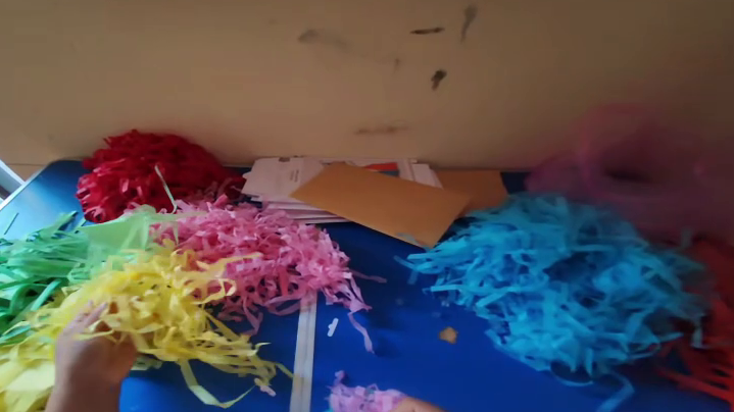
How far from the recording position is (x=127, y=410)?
0.875ft

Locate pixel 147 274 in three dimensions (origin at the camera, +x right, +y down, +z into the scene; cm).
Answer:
(-25.6, 10.6, 32.0)

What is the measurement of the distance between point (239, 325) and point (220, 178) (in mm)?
373

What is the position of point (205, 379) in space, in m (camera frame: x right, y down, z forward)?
(-0.180, 0.264, 0.306)

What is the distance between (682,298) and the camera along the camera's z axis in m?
0.431

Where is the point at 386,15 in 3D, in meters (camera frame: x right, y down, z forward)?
(0.015, -0.327, 0.489)

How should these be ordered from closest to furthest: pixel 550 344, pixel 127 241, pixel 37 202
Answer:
pixel 127 241 < pixel 550 344 < pixel 37 202

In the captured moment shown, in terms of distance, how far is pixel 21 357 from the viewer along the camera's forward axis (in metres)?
0.262

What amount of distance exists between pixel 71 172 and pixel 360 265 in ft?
2.029

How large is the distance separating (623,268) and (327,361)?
14.48 inches

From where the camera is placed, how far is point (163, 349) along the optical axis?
0.865ft

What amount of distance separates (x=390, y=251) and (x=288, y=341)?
234mm

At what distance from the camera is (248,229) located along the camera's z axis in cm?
43.1

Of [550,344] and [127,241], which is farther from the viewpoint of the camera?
[550,344]

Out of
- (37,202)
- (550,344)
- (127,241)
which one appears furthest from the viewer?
(37,202)

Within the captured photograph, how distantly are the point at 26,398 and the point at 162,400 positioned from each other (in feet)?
0.475

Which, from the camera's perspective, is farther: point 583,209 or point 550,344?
point 583,209

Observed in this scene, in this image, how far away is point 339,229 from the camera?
21.44 inches

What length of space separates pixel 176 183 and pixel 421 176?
45.1 cm

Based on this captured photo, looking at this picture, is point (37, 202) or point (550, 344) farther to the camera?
point (37, 202)

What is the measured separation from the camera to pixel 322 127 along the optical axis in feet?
2.047

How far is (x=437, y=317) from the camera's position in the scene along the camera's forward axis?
1.435 feet

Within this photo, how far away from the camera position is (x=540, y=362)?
1.304ft
